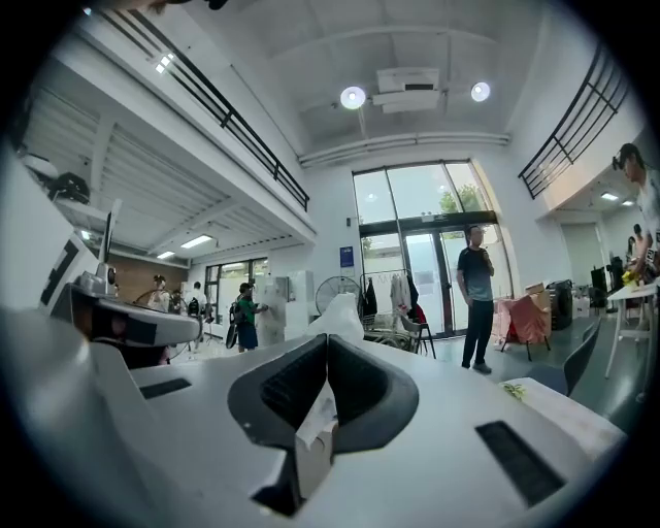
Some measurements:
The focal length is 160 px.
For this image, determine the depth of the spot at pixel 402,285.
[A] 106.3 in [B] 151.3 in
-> A
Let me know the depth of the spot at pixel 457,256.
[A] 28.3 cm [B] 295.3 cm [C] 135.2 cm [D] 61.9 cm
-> B
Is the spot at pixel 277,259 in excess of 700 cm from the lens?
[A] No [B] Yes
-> A
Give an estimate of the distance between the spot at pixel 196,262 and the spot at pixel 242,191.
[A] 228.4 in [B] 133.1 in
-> A
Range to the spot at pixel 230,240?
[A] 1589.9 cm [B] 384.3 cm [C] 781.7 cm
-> B
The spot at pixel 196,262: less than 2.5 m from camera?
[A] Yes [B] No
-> B
